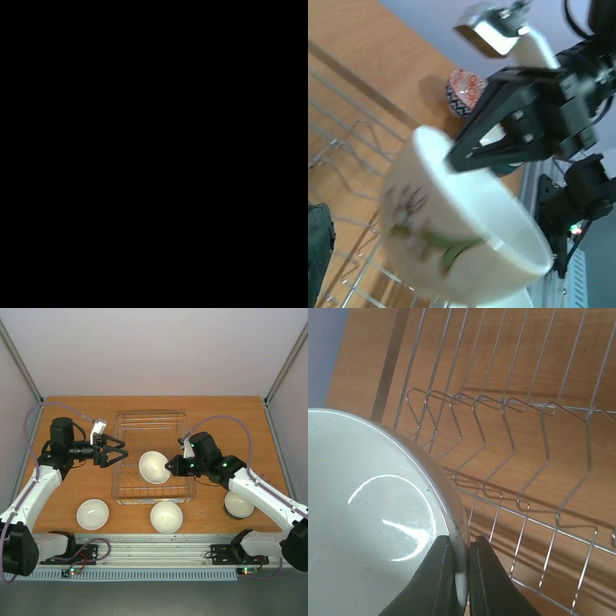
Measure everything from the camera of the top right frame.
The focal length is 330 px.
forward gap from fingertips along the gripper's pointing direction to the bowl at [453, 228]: 4 centimeters.
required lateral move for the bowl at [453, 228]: Left.
